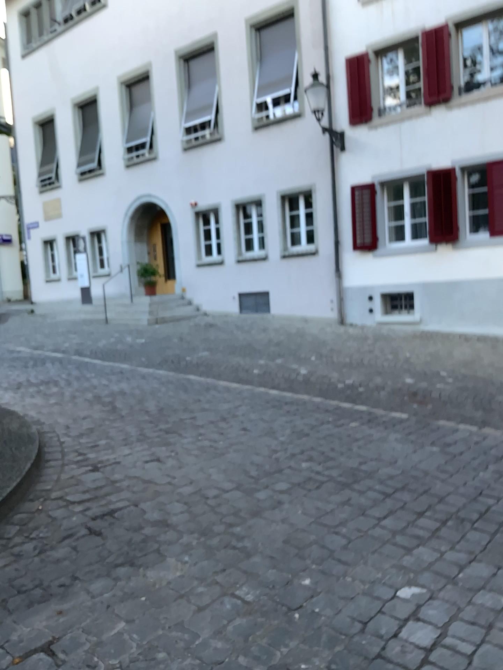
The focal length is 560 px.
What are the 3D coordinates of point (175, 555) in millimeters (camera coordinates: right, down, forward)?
(-342, 1039, 2580)

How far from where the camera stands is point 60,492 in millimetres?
3273

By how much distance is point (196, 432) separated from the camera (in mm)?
4684

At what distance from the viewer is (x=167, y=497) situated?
3.25m

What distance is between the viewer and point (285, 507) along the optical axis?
3.14m

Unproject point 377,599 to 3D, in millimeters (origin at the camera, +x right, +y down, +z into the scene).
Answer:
(509, 1091, 2266)

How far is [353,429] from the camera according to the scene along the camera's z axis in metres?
4.89

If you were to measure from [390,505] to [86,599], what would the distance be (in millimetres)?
1740

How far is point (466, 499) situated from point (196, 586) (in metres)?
1.77

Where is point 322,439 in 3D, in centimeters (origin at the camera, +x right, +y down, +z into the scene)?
(58, 90, 455)

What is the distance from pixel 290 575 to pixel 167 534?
68cm

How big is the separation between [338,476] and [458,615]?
1511 millimetres

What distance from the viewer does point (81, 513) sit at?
3006 mm

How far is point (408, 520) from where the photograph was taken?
9.85 ft

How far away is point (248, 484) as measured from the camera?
350cm

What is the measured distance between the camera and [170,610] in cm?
217

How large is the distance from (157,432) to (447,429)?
8.06ft
